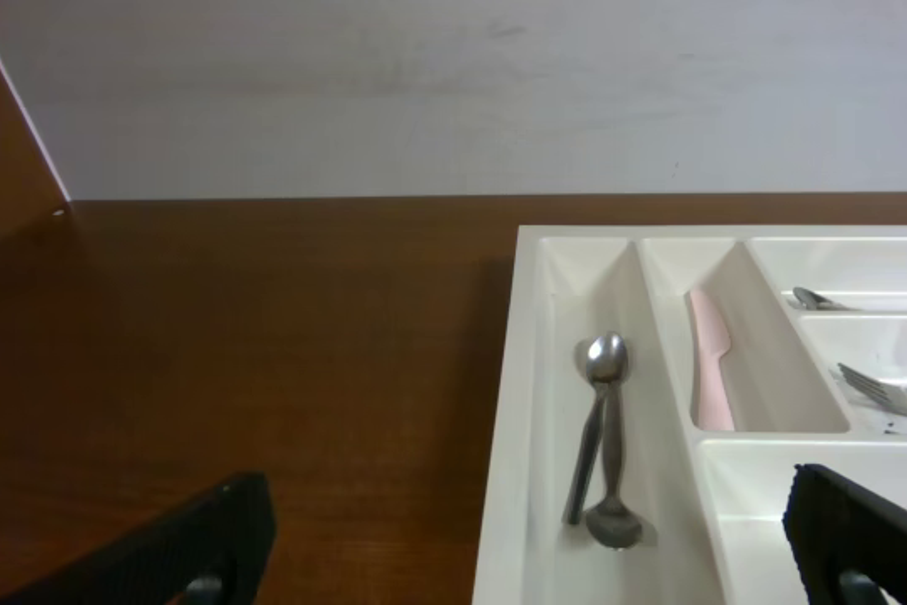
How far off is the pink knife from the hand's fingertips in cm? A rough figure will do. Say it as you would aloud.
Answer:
thirty-two centimetres
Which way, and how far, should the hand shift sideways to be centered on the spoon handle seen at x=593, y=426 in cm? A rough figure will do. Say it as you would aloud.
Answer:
right: four centimetres
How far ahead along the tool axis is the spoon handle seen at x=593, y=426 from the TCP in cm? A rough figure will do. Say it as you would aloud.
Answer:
nineteen centimetres
